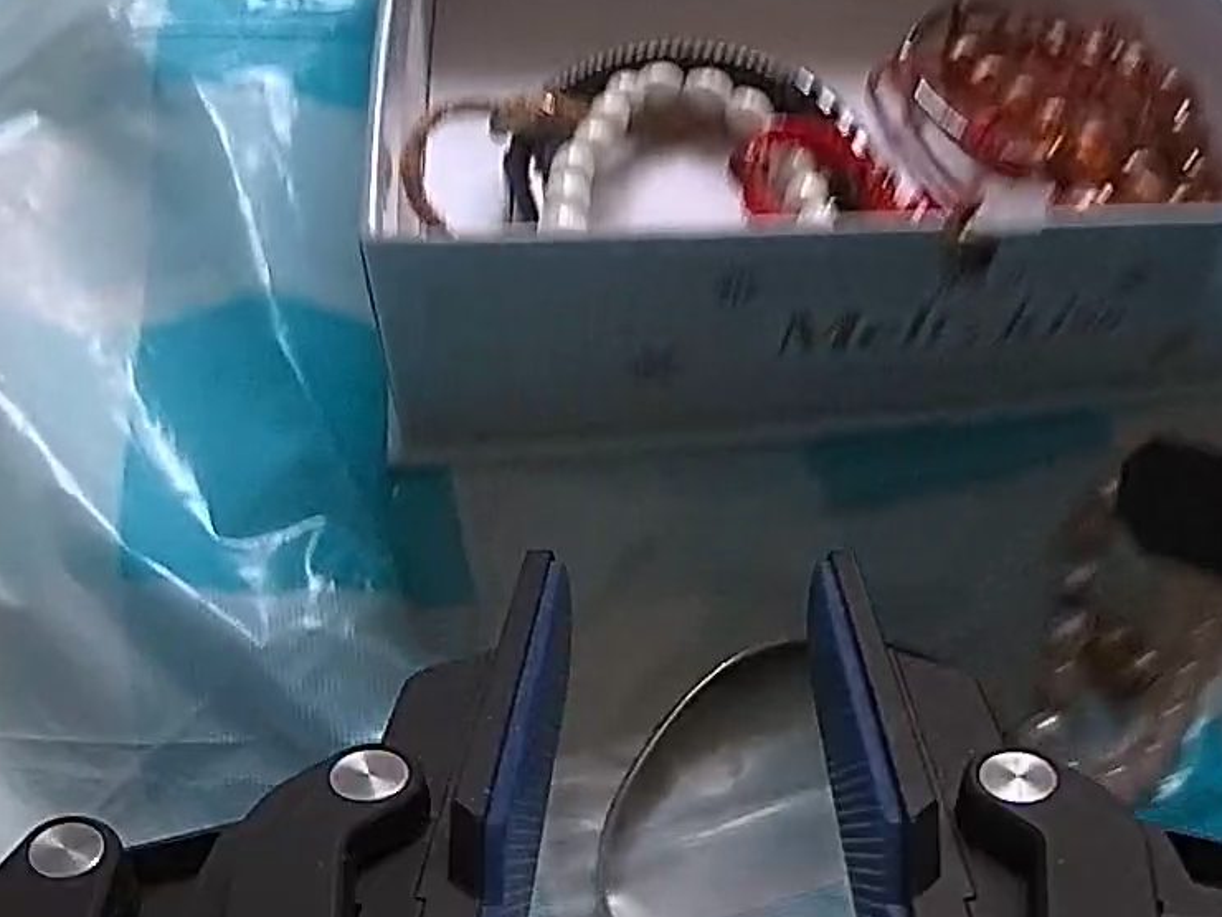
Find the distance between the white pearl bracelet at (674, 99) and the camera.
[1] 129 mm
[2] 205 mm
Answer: [2]
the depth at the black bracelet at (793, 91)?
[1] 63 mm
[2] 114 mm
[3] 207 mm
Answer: [3]
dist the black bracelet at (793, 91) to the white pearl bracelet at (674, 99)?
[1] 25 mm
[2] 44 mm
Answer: [1]
